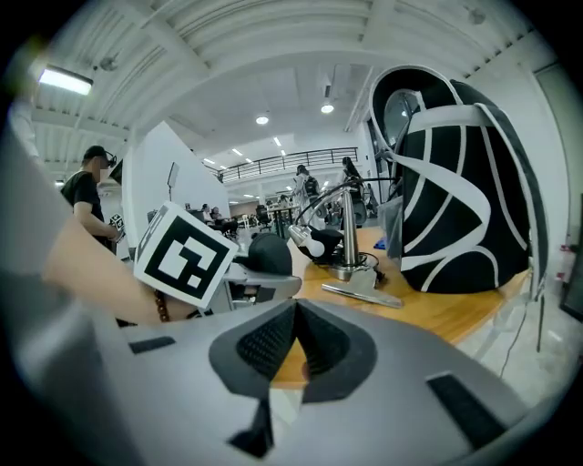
<question>What's the 3D distance the point at (255, 296) to the point at (201, 266) (cm)? Leave out the unit.</question>
<answer>7.6</answer>
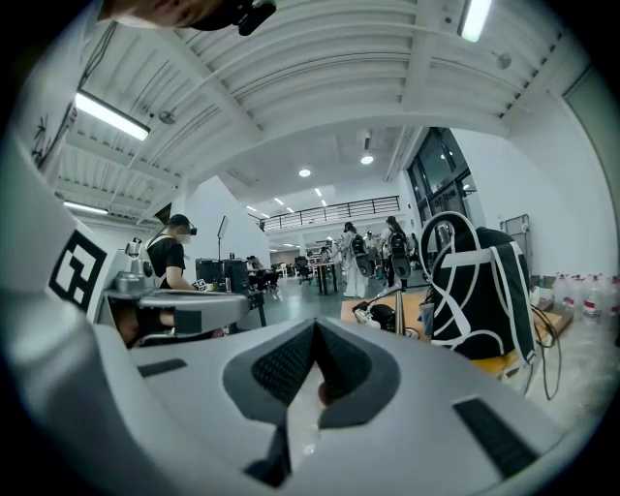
<question>What's the 3D distance the point at (325, 127) to the point at (192, 155) (cm)? Leave out the unit.</question>
<answer>204.7</answer>
